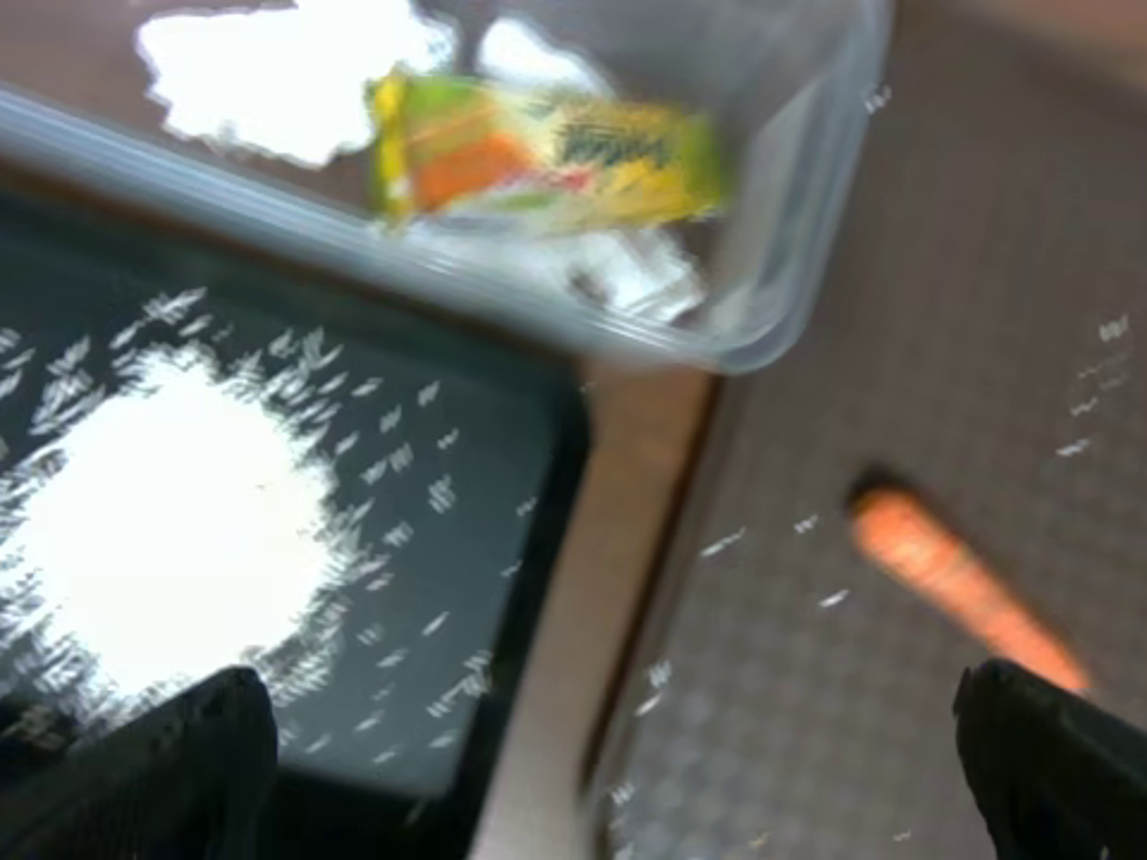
Q1. How much distance separates the camera from the carrot seen at (904, 538)?
A1. 0.32 m

Q2. Before I do anything, I need to know how wide the carrot seen at (904, 538) is.
A2. 0.03 m

